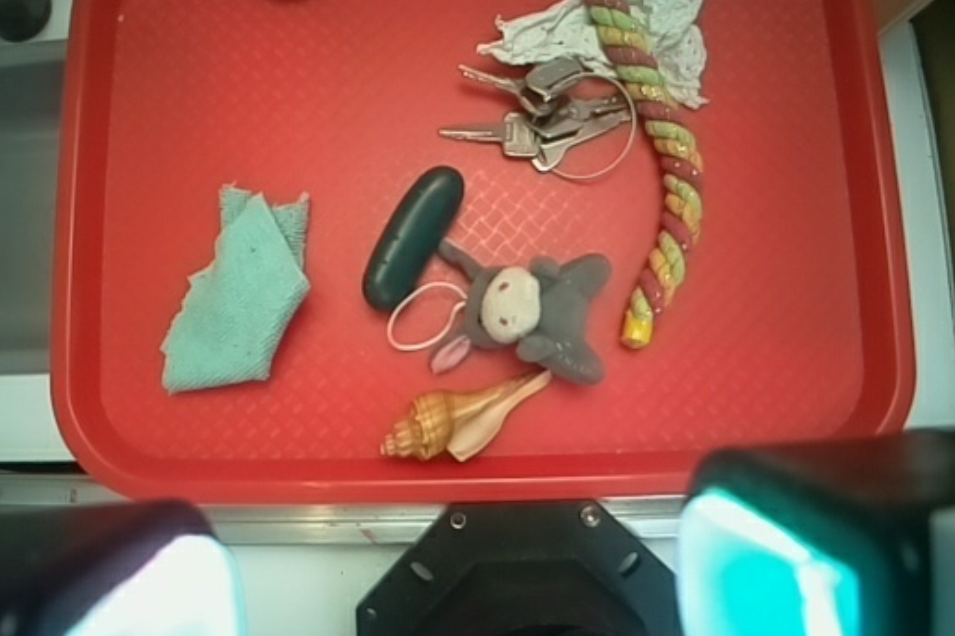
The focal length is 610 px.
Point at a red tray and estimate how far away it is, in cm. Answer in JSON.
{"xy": [212, 78], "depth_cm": 32.0}
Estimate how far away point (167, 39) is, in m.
0.322
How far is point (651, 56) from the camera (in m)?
0.307
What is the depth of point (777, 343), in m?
0.307
